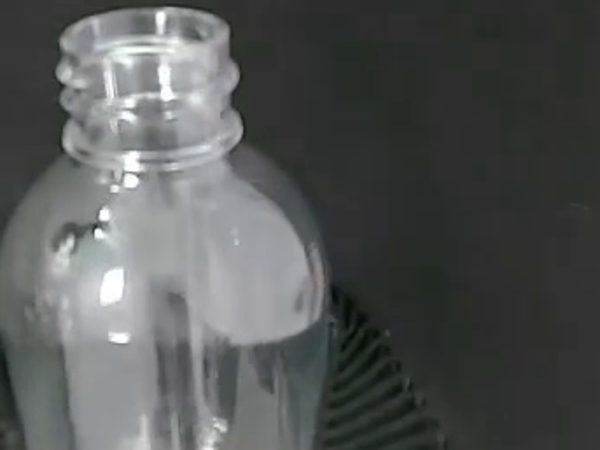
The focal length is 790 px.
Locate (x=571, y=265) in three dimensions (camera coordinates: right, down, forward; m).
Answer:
(0.076, 0.011, 0.237)

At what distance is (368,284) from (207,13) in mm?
87

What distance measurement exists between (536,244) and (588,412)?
5.6 cm

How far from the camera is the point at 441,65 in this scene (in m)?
0.216

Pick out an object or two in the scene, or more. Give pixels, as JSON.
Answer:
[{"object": "bottle", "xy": [160, 140]}]

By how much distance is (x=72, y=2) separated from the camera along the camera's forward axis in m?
0.192

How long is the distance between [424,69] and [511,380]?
0.095 metres

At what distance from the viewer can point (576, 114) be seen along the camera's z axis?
22.7cm

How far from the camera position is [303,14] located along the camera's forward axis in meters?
0.205

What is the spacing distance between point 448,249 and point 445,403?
0.151 feet

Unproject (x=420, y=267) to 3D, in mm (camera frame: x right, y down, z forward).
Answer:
(33, 12, 228)

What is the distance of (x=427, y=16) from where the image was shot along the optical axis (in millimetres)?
212

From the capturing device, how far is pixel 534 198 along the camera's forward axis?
0.756 feet

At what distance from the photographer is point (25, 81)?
0.637ft

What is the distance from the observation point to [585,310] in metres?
0.242
